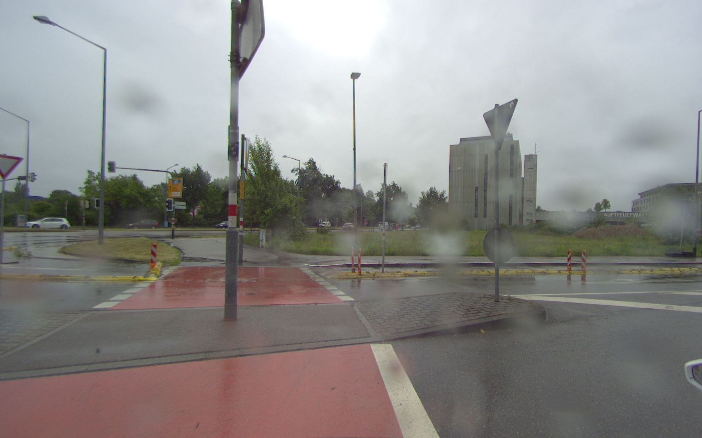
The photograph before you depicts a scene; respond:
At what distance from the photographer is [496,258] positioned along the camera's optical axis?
6.09m

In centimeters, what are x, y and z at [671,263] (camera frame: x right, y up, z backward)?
(1291, -163, -1464)

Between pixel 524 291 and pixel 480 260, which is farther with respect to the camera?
pixel 480 260

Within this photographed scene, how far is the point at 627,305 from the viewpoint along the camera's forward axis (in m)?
6.40

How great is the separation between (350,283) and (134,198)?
186 feet

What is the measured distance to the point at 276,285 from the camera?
20.7 metres

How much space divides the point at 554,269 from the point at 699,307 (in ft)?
18.8

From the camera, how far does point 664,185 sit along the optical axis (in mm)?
31334

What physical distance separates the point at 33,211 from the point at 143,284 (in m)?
57.4

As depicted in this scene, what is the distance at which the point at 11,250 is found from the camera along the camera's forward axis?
46.6 ft

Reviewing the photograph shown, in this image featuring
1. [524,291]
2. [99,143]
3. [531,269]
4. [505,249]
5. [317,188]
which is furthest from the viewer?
[317,188]

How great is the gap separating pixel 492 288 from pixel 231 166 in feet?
15.0

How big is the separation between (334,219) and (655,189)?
3538cm

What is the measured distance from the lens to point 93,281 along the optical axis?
811cm

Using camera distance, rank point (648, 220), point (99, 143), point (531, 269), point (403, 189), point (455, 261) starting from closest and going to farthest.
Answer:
point (531, 269) → point (455, 261) → point (99, 143) → point (648, 220) → point (403, 189)

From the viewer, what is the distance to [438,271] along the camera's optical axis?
11.0 metres

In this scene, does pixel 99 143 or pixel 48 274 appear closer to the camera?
pixel 48 274

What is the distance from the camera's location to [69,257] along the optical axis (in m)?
12.5

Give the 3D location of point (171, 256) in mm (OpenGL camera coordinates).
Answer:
(-6671, -1231, -13164)

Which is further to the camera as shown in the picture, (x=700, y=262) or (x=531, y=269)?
(x=700, y=262)

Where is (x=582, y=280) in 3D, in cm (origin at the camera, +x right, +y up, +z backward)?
(787, -194, -1240)

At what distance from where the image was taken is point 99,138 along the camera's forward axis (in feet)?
58.8

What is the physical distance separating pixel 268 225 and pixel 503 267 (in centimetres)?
1378
